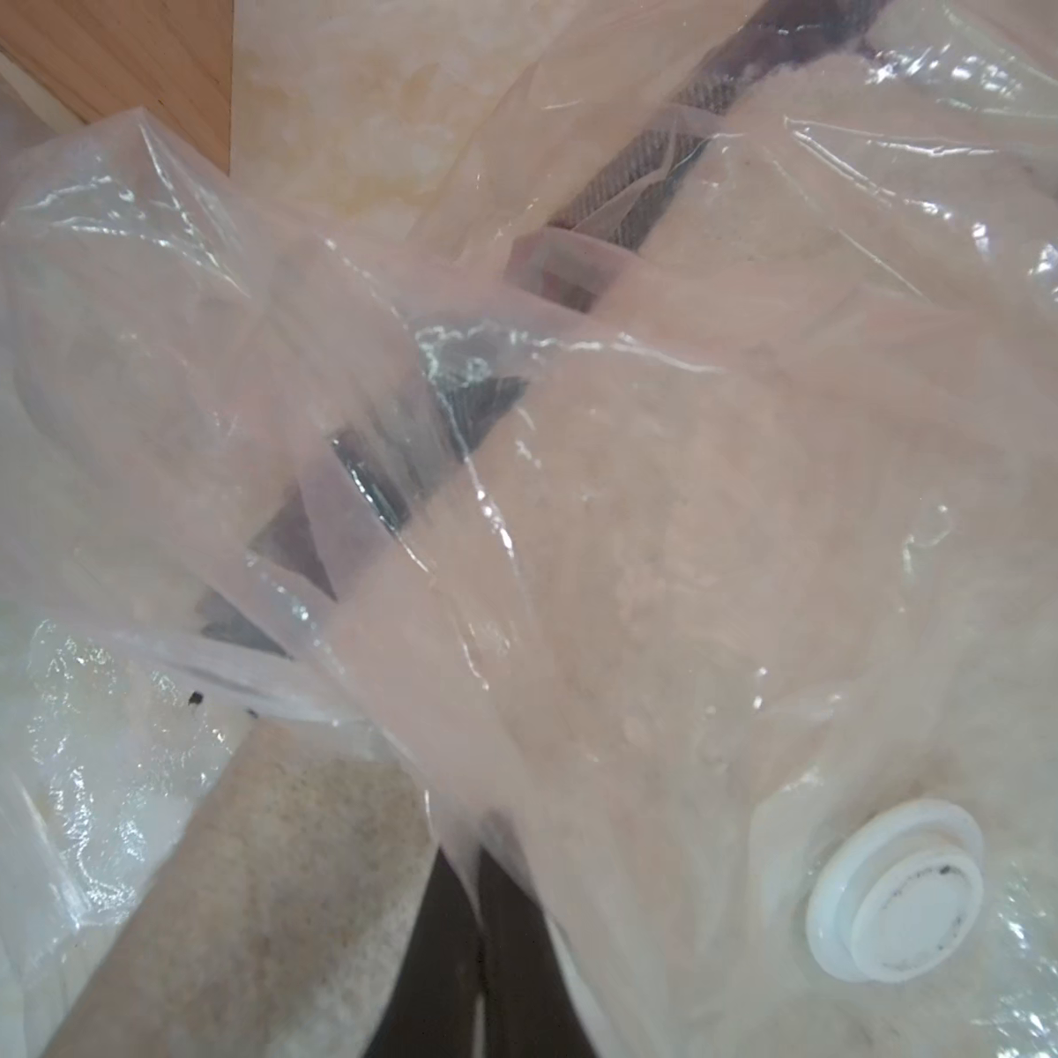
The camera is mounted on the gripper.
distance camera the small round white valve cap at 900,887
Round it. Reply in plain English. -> The camera is separated from the small round white valve cap at 900,887 by 19 cm.
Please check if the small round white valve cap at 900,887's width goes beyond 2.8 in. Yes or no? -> no
